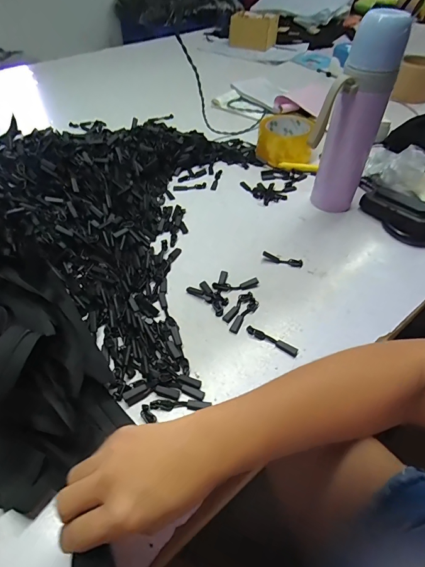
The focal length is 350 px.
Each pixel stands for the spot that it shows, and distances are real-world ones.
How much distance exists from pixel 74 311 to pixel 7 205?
0.638 feet

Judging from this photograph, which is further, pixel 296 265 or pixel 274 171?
pixel 274 171

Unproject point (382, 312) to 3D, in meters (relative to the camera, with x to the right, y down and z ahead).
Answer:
(0.204, 0.035, 0.425)

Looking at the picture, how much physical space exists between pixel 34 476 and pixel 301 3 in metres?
1.521

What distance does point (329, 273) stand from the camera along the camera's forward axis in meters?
0.464

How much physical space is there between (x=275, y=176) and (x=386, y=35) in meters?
0.249

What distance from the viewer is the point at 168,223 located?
52.4 centimetres

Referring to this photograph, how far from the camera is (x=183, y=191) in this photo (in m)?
0.585

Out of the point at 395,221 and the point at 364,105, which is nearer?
the point at 364,105

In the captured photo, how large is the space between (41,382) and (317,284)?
33.2 centimetres

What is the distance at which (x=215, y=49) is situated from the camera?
47.00 inches

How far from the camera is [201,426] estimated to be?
0.832 feet

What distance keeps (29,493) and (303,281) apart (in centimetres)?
36.3

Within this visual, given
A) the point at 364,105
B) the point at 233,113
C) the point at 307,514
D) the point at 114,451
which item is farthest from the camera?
the point at 233,113

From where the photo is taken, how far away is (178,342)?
0.378m

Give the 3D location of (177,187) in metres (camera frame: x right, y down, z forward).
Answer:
(-0.060, -0.164, 0.594)

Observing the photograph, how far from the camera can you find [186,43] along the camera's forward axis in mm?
1254

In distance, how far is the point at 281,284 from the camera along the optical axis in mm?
448

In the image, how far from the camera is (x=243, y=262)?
474 millimetres

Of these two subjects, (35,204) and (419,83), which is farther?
(419,83)

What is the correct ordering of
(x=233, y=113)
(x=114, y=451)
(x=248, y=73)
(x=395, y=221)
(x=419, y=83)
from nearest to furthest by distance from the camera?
1. (x=114, y=451)
2. (x=395, y=221)
3. (x=233, y=113)
4. (x=419, y=83)
5. (x=248, y=73)

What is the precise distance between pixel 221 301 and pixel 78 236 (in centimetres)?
20.7

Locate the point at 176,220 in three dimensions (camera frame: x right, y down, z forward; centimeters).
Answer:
(-5.4, -9.3, 52.2)
